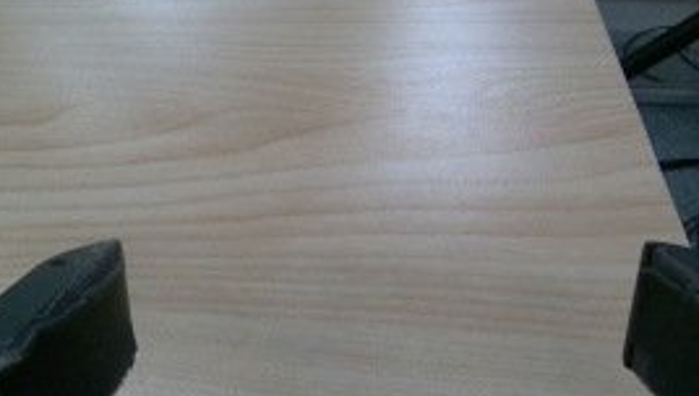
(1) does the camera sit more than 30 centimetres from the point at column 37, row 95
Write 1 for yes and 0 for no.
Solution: 0
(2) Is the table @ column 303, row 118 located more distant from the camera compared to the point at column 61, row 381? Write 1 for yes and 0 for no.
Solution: 1
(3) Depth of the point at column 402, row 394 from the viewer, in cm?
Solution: Approximately 12.4 centimetres.
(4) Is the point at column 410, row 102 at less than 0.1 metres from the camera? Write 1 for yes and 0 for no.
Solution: 0
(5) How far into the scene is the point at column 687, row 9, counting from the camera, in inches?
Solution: Approximately 66.7 inches.
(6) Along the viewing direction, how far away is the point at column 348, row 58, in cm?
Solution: Approximately 22.7 centimetres.
